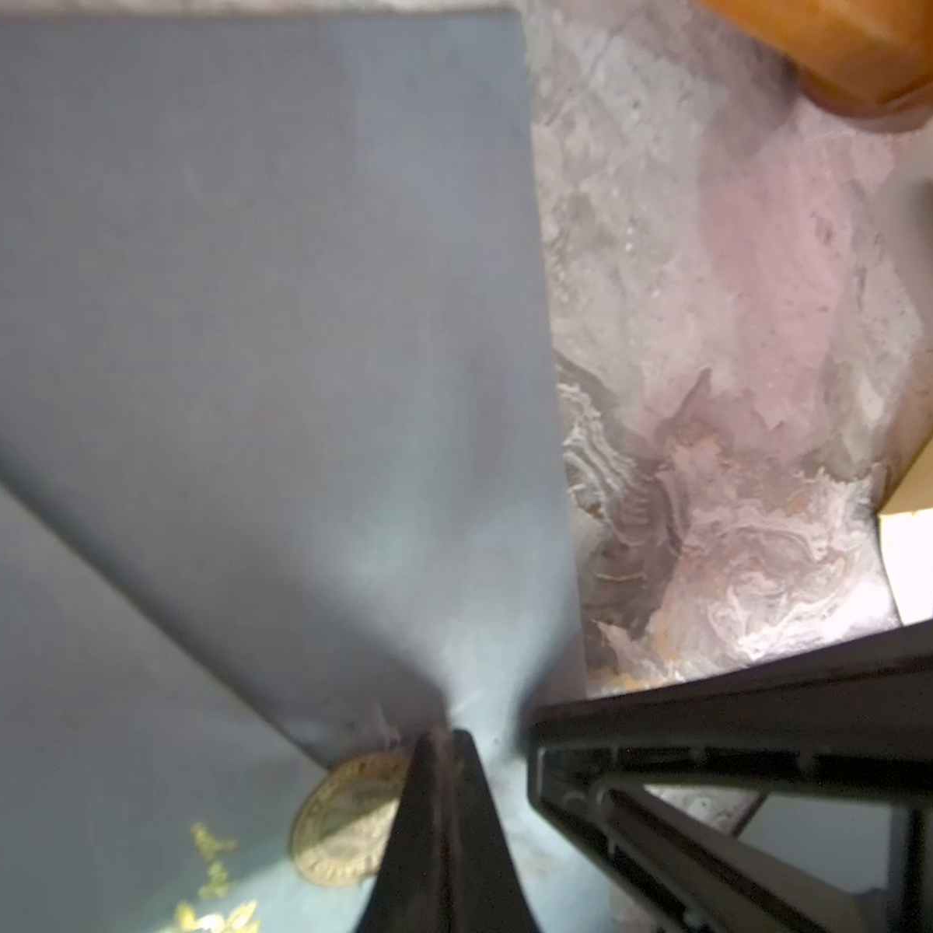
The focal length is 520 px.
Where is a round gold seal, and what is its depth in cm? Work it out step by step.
Pixel: (344, 825)
Edge pixels: (323, 887), (363, 754)
Size in pixels = sqrt((363 - 323)^2 + (887 - 754)^2) = 139 px
Real size ≈ 2.4 cm
Depth = focal length * real size / size in pixels = 520 * 2.4 / 139 = 9.0 cm
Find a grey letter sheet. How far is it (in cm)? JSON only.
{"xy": [109, 322], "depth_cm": 6.1}
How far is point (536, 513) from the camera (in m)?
0.096
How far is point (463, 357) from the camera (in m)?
0.083
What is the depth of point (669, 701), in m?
0.090
